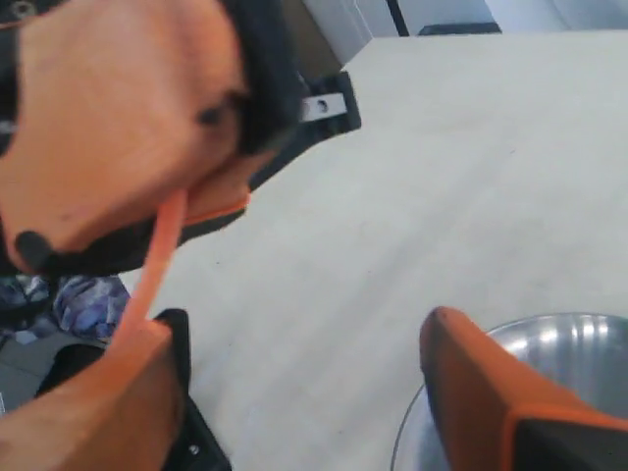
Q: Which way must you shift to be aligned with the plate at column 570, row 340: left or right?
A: Right.
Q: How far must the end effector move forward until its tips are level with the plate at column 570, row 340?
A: 23.2 centimeters.
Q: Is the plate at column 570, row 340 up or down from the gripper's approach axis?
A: Down.
